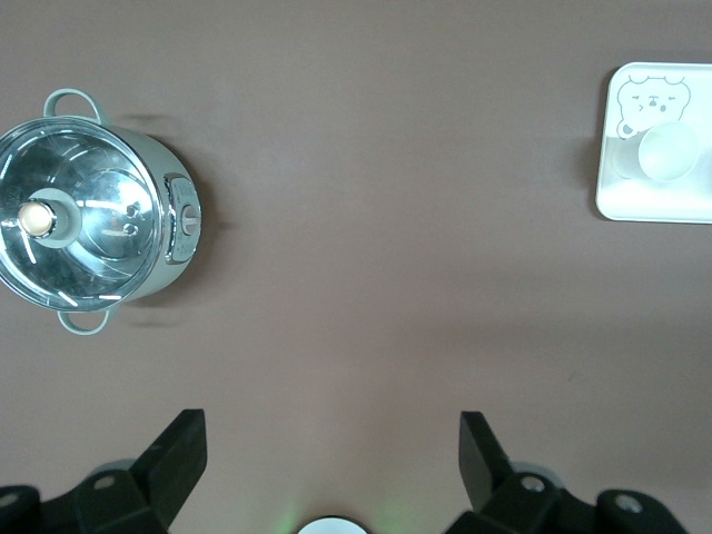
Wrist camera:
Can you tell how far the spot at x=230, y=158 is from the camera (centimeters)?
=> 64.7 centimeters
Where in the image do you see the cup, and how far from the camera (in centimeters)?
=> x=668, y=155, 54.8 centimeters
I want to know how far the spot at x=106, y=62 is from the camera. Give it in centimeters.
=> 63.1 centimeters
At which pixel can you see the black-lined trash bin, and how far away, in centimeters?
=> I don't see a black-lined trash bin.
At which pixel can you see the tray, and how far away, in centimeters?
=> x=656, y=201, 62.7 centimeters
